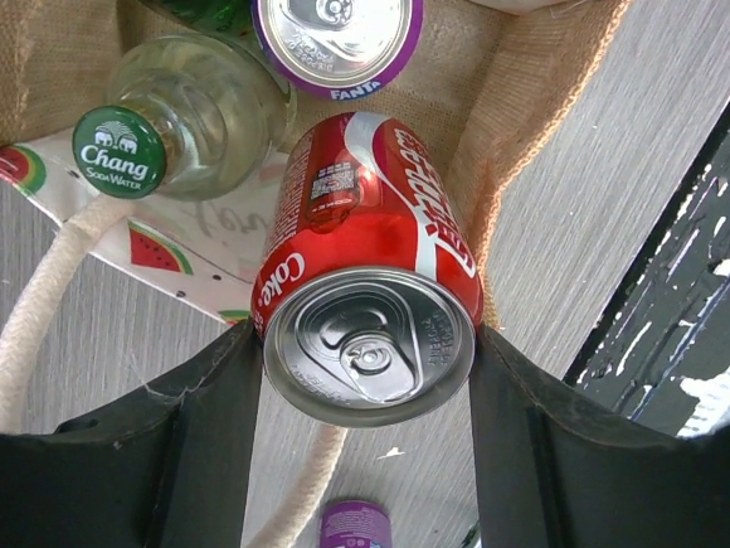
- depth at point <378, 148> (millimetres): 156
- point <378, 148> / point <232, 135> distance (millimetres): 63
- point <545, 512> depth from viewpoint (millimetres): 79
